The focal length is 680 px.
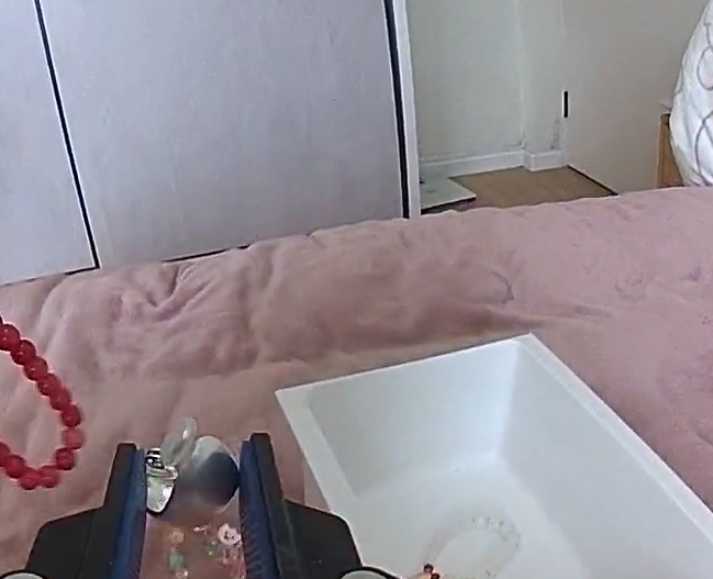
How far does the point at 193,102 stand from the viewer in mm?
1607

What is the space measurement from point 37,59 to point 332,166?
2.649 feet

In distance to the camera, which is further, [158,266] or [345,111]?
[345,111]

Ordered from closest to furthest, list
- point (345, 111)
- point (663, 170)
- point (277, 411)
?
point (277, 411)
point (663, 170)
point (345, 111)

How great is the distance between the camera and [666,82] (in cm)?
188.5

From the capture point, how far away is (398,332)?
57.8 centimetres

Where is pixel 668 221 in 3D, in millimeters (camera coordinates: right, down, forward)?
(382, -79, 755)

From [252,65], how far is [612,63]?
50.20 inches

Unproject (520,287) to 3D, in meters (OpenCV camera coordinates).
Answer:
(0.159, -0.002, 0.641)

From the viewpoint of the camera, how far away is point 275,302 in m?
0.601

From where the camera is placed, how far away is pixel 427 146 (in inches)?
94.69

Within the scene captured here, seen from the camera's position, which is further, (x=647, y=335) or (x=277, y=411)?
(x=647, y=335)

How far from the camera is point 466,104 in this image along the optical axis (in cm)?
238.4

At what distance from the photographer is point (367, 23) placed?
1649 mm

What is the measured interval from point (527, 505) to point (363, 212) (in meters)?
1.490

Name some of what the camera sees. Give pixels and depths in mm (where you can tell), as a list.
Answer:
- silver earring [197, 475]: 122 mm
- pale bead bracelet [471, 552]

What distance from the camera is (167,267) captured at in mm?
674

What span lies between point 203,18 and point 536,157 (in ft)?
4.900
